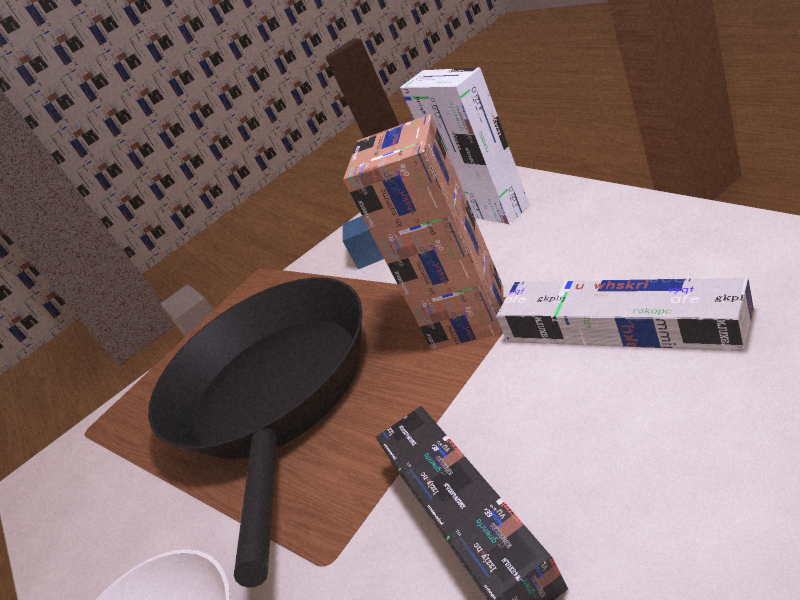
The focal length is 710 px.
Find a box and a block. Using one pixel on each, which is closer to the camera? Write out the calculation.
Box: pixel (470, 513), depth ≈ 46.7 cm
Block: pixel (360, 243), depth ≈ 84.1 cm
Comparison: 46.7 < 84.1
Closer to the camera: box
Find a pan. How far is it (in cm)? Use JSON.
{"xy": [257, 387], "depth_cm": 74.3}
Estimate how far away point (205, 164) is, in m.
3.559
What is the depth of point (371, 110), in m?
1.977
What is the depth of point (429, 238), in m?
0.601
